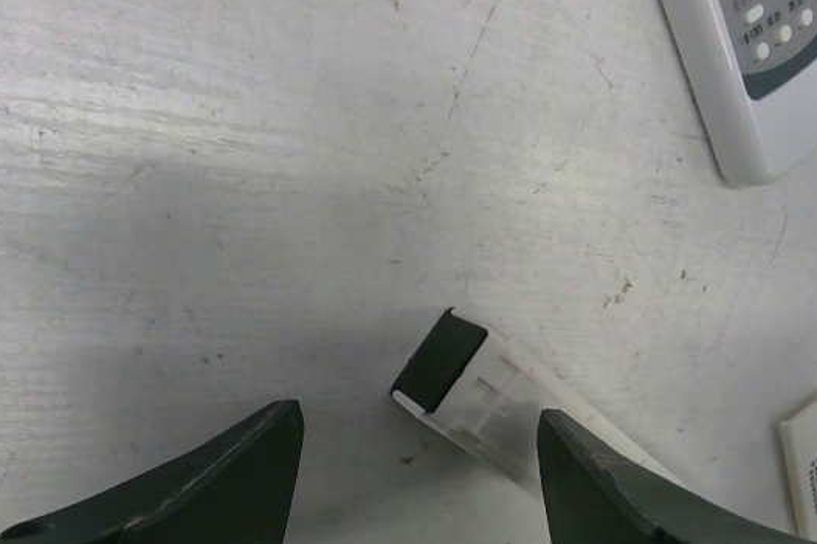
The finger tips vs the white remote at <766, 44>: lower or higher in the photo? Lower.
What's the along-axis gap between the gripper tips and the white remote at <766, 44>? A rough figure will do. Approx. 0.09 metres.
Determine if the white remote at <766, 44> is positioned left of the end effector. no
